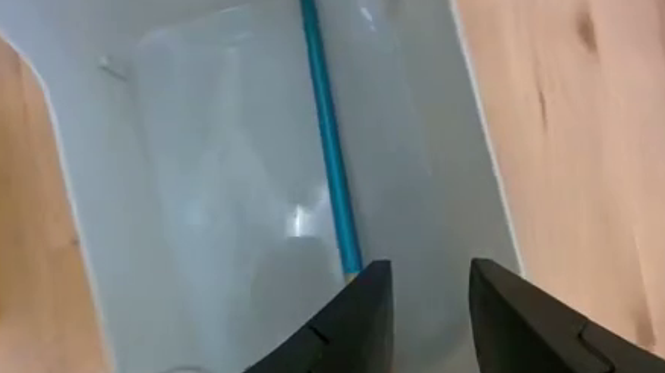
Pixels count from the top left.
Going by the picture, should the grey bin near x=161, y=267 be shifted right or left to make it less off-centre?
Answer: right
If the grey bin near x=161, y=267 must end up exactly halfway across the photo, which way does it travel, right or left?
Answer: right
